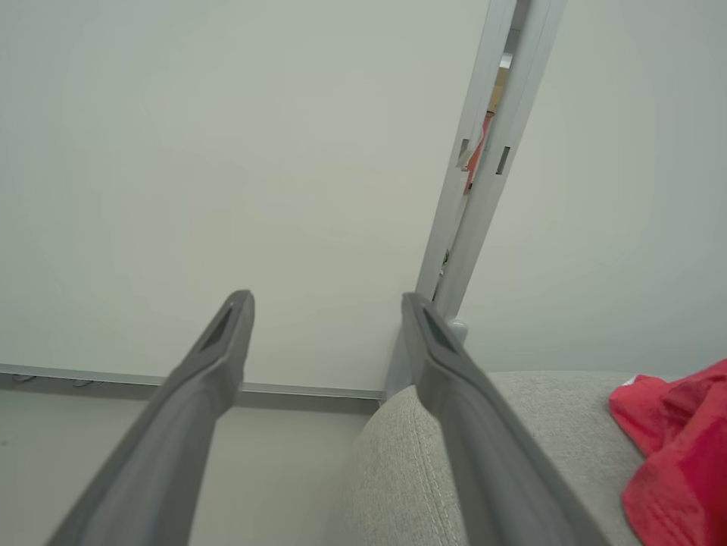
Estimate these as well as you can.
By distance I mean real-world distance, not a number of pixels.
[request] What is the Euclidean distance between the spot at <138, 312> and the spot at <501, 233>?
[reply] ~0.554m
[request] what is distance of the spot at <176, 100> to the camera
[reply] ~0.427m
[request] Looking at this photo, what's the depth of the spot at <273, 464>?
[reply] ~0.565m
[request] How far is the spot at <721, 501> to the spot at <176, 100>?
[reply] ~0.559m
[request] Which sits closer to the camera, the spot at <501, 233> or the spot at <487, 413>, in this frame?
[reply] the spot at <487, 413>
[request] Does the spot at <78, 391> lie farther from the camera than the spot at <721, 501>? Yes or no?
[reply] yes
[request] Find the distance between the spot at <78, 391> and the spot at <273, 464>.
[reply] ~0.388m
